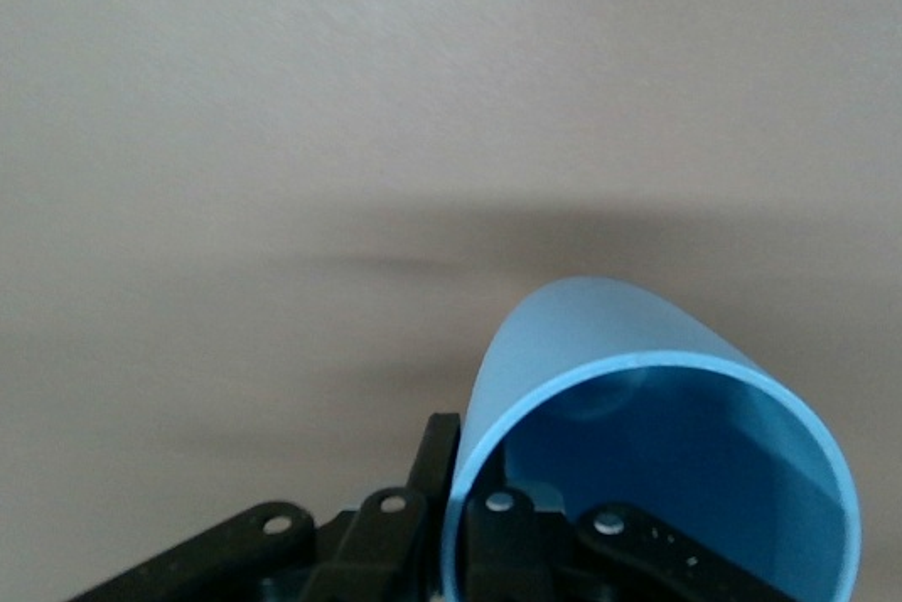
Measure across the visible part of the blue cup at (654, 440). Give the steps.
Actual span ≈ 7.4 cm
Edges: (462, 440), (833, 440)
Span in pixels = 833 - 462 = 371 px
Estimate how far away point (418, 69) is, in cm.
26.3
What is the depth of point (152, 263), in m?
0.271
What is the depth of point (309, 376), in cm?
28.1
